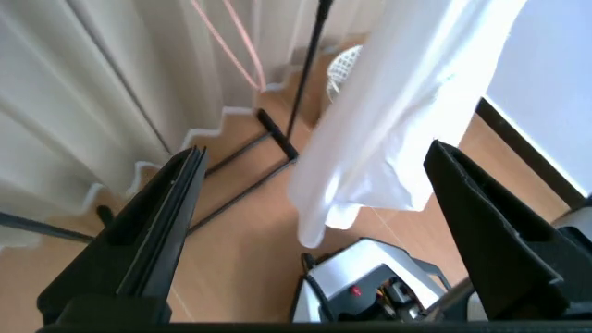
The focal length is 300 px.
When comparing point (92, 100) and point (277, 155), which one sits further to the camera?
point (277, 155)

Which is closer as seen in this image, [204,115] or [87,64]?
[87,64]

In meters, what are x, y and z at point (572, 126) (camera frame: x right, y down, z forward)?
(1.219, -0.179, 1.298)

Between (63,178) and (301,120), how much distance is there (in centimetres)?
96.1

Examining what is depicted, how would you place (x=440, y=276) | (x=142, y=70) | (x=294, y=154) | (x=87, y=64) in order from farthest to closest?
(x=294, y=154) → (x=440, y=276) → (x=142, y=70) → (x=87, y=64)

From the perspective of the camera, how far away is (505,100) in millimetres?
1474

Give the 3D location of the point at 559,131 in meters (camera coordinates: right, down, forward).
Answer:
(1.210, -0.161, 1.351)

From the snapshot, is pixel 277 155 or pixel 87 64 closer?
pixel 87 64

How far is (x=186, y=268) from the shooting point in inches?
45.83

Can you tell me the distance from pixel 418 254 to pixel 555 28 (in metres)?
1.05

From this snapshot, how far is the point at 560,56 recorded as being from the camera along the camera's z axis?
1198 mm

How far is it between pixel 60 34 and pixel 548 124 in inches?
71.32

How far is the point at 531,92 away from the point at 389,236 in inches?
36.50

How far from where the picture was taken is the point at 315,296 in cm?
93.3

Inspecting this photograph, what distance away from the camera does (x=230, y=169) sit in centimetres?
132.5

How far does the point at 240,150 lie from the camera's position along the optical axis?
135.2 centimetres

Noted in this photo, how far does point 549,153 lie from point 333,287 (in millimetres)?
1290

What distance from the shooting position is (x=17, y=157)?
2.531ft

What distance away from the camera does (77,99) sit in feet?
2.57

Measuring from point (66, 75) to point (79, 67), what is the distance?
6.3cm

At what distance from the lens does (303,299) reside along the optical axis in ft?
3.06

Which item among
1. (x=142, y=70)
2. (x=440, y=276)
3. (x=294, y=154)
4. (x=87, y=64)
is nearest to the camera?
(x=87, y=64)

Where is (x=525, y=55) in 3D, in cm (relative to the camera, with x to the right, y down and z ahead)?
(101.3, -48.8, 129.2)
